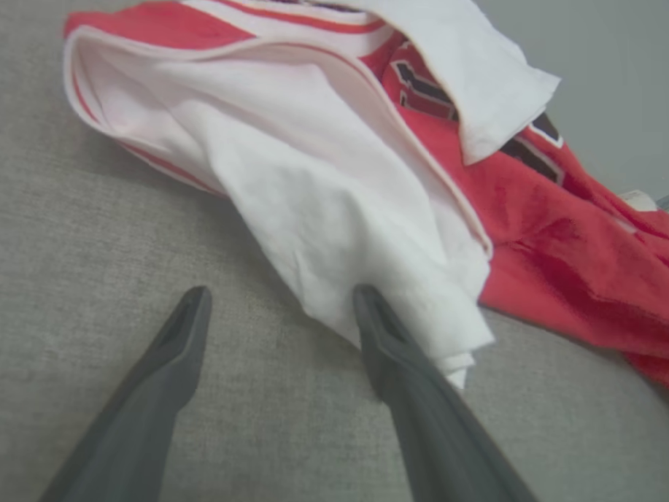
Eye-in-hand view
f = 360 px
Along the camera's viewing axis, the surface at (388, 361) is 3.1 inches out.
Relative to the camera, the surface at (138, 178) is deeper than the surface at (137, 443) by 2.0 inches.
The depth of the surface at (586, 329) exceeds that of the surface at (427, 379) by 4.4 inches.
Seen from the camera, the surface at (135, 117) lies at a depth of 3.6 inches.
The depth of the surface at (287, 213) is 3.7 inches.
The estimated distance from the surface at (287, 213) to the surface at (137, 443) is 2.4 inches.
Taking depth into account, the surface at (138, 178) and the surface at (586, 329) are 8.3 inches apart.
